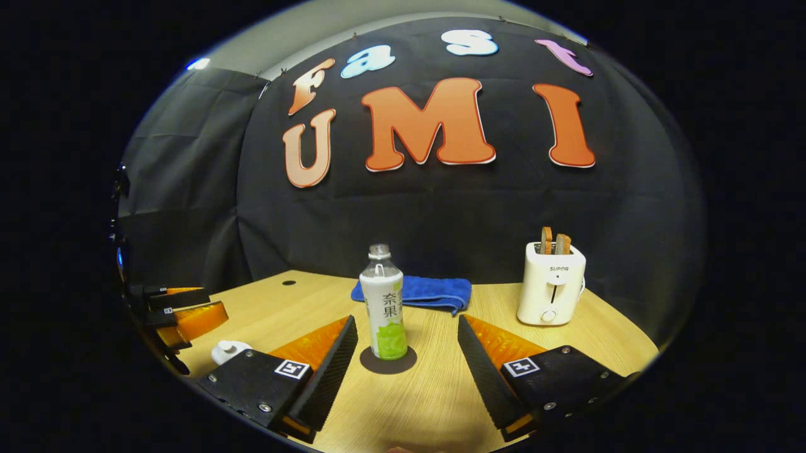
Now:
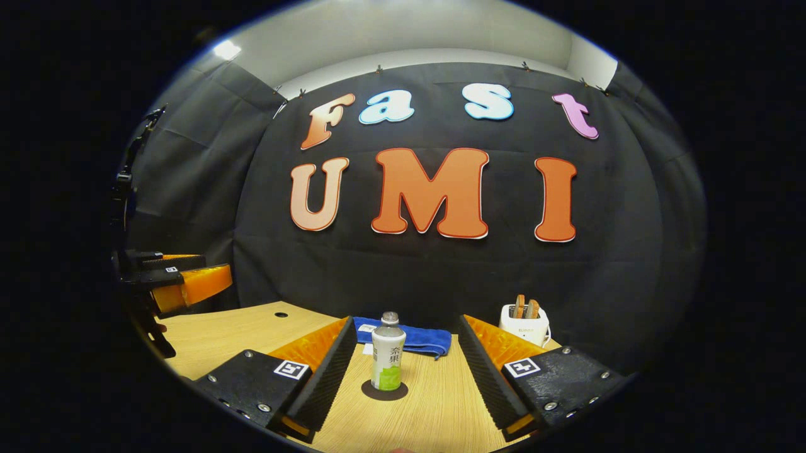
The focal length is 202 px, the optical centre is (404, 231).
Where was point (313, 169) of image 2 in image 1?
[302, 128]
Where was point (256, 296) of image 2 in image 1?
[266, 268]
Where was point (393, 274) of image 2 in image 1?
[398, 217]
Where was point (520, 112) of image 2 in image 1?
[505, 48]
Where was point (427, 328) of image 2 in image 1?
[442, 278]
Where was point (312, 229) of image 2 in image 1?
[309, 184]
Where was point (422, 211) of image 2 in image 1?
[417, 140]
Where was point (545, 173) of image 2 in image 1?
[547, 97]
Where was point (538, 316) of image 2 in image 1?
[570, 252]
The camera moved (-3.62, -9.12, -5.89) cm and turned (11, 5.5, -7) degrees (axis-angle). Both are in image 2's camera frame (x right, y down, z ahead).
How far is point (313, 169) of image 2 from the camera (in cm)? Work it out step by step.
Match in image 1: (302, 128)
Lens distortion: too large to triangulate
Depth by eye: about 68.4 cm
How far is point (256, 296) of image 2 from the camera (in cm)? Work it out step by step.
Match in image 1: (266, 268)
Lens distortion: too large to triangulate
Depth by eye: about 70.1 cm
